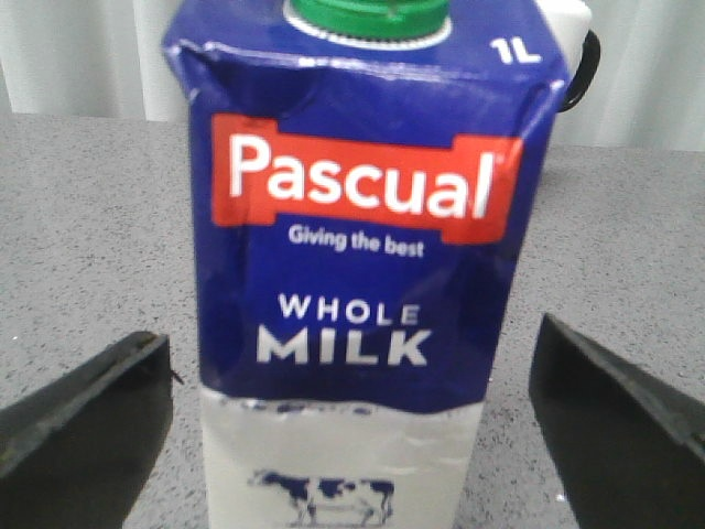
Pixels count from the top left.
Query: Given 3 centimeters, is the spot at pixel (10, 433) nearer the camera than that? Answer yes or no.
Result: no
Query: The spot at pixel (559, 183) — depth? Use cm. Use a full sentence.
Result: The camera sees the spot at pixel (559, 183) at a depth of 51.8 centimeters.
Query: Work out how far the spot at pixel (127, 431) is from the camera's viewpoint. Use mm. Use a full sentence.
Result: The spot at pixel (127, 431) has a depth from the camera of 83 millimeters.
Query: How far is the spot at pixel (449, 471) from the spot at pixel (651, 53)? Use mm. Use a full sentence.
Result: The estimated distance from the spot at pixel (651, 53) to the spot at pixel (449, 471) is 571 millimeters.
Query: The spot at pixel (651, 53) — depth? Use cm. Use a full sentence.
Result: The spot at pixel (651, 53) is at a depth of 56.7 centimeters.
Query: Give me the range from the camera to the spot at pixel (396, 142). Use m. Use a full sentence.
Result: Looking through the camera, the spot at pixel (396, 142) is about 0.095 meters away.
